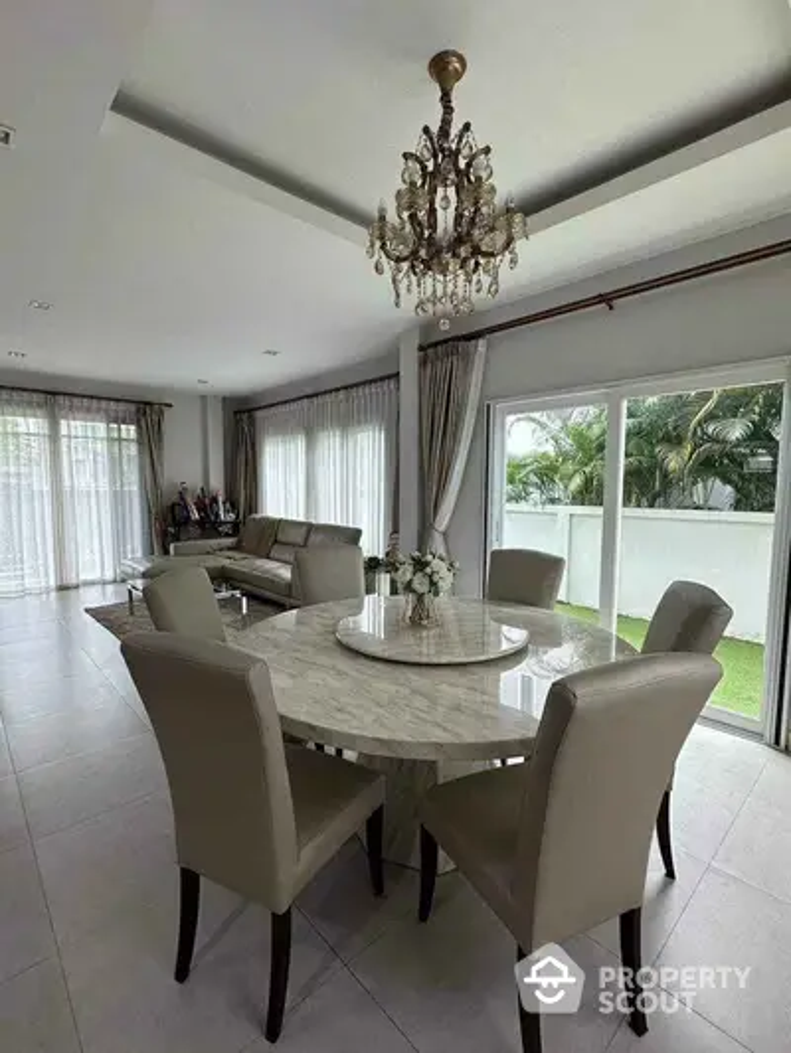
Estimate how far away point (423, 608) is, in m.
2.086
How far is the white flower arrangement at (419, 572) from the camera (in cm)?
198.1
